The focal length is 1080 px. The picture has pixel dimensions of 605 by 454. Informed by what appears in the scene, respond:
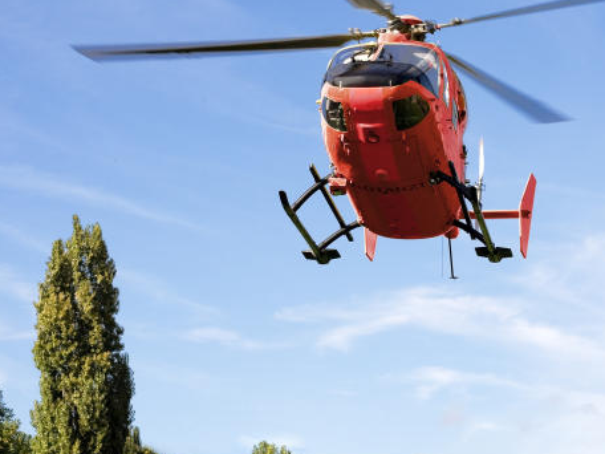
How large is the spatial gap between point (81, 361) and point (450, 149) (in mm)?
30881

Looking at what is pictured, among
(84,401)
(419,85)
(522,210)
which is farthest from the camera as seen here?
(84,401)

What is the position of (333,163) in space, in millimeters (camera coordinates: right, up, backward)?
(421, 847, -14403)

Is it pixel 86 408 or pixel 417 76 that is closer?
pixel 417 76

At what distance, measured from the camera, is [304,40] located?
1522 centimetres

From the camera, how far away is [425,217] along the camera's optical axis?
14814 mm

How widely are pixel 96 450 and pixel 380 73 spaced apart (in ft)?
102

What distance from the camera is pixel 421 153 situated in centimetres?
1377

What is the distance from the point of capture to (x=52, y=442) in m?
41.9

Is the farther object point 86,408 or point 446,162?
point 86,408

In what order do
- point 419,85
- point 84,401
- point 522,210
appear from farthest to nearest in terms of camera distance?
1. point 84,401
2. point 522,210
3. point 419,85

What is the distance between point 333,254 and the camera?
52.6 ft

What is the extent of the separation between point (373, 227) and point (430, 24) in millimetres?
3252

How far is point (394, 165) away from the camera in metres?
13.8

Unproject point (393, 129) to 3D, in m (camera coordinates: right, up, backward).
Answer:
(1.14, 1.23, -13.45)

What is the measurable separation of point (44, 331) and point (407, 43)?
32005 millimetres

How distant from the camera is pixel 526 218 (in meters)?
17.9

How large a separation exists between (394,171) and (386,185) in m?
0.33

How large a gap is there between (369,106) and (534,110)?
438 cm

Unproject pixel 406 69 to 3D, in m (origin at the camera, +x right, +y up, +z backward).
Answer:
(1.31, 1.98, -13.41)

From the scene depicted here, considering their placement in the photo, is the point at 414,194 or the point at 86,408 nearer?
the point at 414,194

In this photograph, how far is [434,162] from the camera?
13993mm

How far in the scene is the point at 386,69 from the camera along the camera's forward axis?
1337cm
